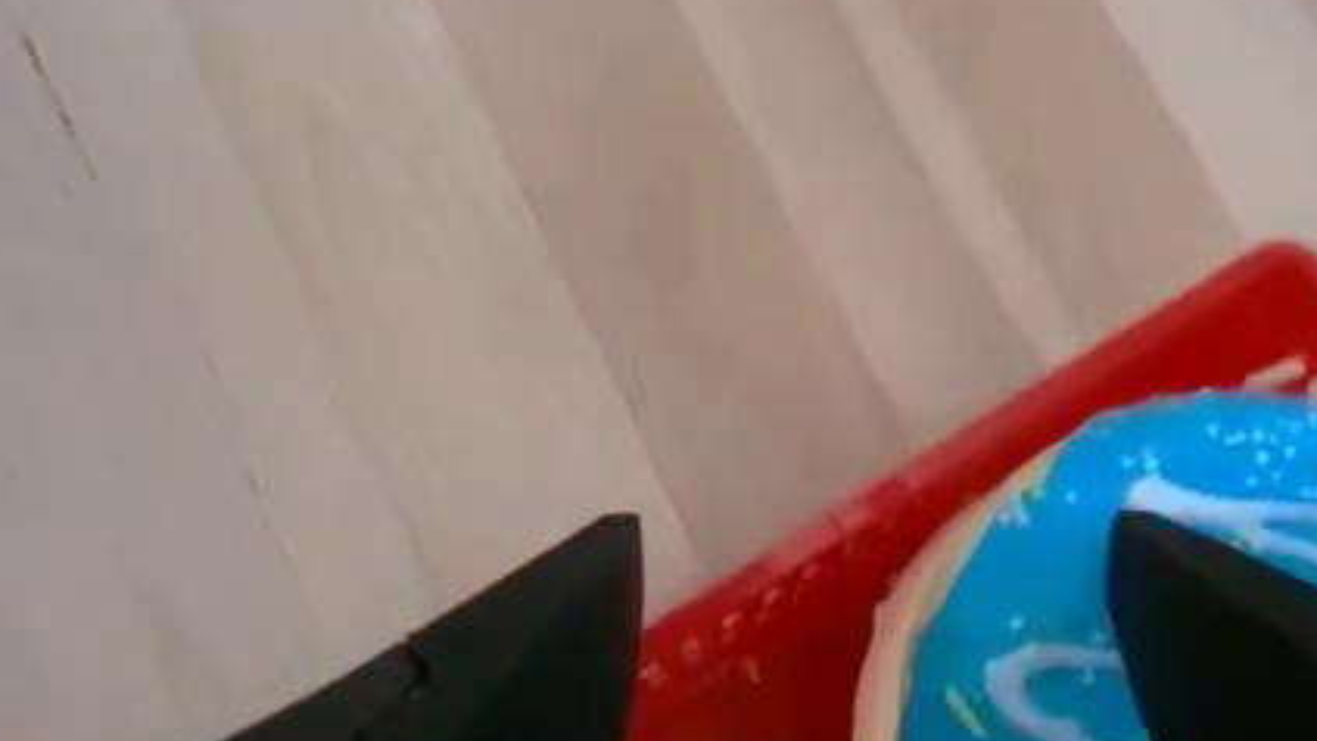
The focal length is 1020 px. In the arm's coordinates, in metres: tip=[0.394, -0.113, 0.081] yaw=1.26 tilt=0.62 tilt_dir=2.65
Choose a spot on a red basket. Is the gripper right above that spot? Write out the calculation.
Red basket: pixel (733, 736)
Where the gripper would land: (795, 591)
Gap right in the picture ≈ -0.010 m
Gap up in the picture ≈ -0.026 m
Picture right, in the arm's axes = (cos(yaw), sin(yaw)) = (cos(1.26), sin(1.26)) = (0.306, 0.952)
Picture up, in the arm's axes = (-sin(yaw), cos(yaw)) = (-0.952, 0.306)
Move = gap right × picture right + gap up × picture up = -0.010 × (0.306, 0.952) + (-0.026) × (-0.952, 0.306) = (0.022, -0.017) m
Goal = tip + move = (0.394, -0.113) + (0.022, -0.017) = (0.416, -0.130) m
Length of the move = √(0.022² + (-0.017)²) = 0.028 m
Lined up (within 0.02 m)? 0.028 ≥ 0.02, so no
